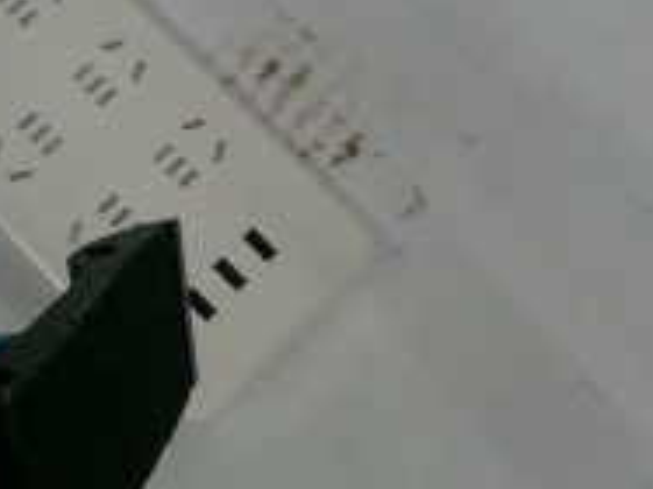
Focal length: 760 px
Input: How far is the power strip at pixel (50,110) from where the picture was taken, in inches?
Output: Somewhere near 10.8 in.
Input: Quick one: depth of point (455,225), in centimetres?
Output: Roughly 28.4 cm from the viewpoint.
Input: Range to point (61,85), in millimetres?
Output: Maybe 275 mm.
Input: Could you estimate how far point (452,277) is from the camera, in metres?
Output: 0.281 m or so.
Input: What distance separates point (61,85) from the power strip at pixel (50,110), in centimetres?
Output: About 0.9 cm, straight-line.
